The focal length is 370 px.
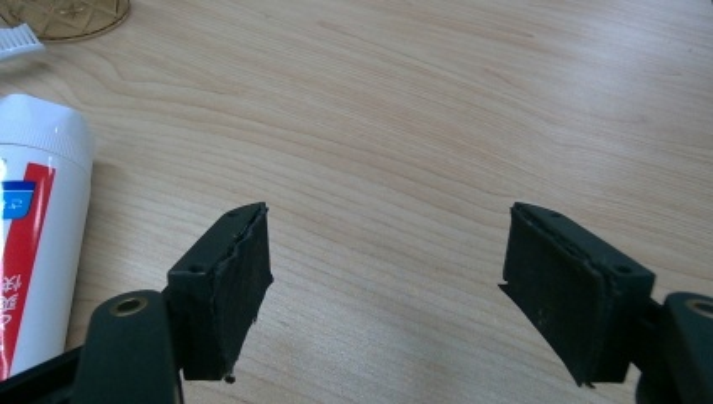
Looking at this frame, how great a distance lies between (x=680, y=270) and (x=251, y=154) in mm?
200

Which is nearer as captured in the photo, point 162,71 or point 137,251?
point 137,251

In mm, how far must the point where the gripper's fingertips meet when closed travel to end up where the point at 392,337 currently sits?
48

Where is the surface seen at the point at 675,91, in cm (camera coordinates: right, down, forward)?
(20.3, -7.0, 23.1)

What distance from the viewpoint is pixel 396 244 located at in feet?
0.509

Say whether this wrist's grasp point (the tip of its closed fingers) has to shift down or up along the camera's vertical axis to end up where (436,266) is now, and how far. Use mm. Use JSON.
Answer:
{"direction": "down", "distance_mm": 20}

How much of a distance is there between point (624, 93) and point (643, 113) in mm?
19

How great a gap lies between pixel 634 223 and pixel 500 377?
10.4 centimetres

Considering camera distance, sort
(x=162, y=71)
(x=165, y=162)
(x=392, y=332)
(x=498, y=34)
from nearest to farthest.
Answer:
(x=392, y=332)
(x=165, y=162)
(x=162, y=71)
(x=498, y=34)

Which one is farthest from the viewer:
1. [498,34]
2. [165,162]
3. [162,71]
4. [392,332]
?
[498,34]

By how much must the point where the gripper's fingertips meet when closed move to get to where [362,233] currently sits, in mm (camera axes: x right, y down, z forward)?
(-6, 7, 45)

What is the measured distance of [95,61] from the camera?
212 millimetres

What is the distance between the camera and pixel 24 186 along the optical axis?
121 millimetres

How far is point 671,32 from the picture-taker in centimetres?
27.3

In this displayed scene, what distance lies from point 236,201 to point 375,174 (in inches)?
2.58

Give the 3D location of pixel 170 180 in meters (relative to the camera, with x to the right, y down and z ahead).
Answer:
(-0.085, -0.009, 0.167)

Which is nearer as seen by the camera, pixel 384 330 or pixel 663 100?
pixel 384 330

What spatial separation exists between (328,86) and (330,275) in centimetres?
11.6

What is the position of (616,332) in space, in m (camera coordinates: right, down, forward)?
(0.047, 0.024, 0.066)

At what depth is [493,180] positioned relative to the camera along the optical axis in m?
0.179

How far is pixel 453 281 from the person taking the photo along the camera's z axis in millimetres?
147

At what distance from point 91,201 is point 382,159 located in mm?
132

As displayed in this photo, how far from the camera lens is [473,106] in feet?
0.688

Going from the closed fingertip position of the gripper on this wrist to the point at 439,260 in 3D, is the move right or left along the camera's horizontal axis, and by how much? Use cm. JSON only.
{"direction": "right", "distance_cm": 2.6}

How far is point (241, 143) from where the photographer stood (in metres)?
0.182

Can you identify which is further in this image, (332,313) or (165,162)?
(165,162)

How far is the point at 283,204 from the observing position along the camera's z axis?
163 mm
